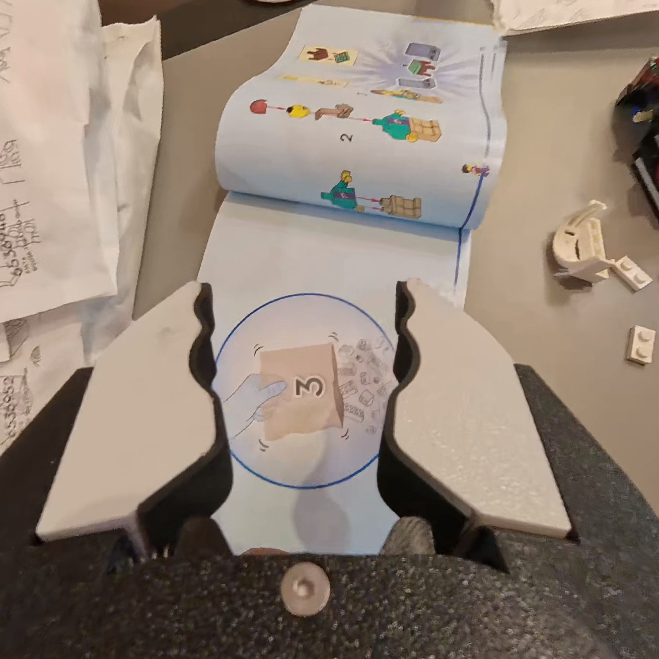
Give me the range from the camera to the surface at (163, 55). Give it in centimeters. 25.6 centimeters.
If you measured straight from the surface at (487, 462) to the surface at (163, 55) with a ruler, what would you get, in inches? 12.1 inches.
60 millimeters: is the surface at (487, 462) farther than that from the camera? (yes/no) Yes.
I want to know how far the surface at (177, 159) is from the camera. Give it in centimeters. 22.7 centimeters.
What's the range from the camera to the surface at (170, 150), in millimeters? 229 millimeters.
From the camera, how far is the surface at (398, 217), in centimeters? 19.6 centimeters.
